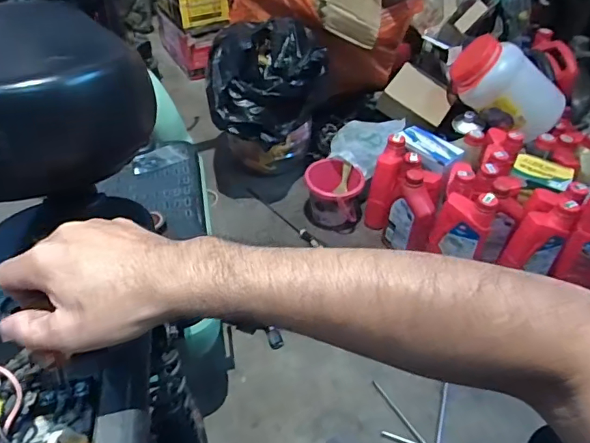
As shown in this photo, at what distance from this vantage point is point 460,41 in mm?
1421

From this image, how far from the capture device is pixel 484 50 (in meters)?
1.225

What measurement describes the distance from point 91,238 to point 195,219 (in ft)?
1.847

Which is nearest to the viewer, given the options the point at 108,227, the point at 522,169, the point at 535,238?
the point at 108,227

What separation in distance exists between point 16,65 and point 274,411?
0.723 meters

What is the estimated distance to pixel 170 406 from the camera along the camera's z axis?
484mm

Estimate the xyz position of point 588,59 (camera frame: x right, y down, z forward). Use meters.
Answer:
(1.017, -0.561, 1.623)

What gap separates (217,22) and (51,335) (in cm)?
191.4

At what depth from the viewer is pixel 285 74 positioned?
129.6 centimetres

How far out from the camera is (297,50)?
127.2cm

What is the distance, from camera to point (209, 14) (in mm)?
1908

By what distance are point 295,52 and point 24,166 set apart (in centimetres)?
102.0

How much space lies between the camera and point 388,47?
4.690 feet

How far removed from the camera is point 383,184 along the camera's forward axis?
1.197 meters

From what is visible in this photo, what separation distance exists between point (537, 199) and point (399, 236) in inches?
13.03

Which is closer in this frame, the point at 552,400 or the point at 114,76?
the point at 552,400

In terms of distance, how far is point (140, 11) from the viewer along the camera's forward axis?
8.242 ft

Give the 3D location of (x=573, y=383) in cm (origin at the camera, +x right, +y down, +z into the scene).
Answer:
(14.4, 8.4, 24.4)

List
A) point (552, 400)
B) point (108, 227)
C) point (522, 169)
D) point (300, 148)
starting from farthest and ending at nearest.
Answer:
point (300, 148) → point (522, 169) → point (108, 227) → point (552, 400)

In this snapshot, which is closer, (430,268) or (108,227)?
(430,268)

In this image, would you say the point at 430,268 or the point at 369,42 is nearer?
the point at 430,268

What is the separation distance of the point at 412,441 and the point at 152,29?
2295mm

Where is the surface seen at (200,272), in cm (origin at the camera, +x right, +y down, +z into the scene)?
(-5.6, 3.0, 27.9)
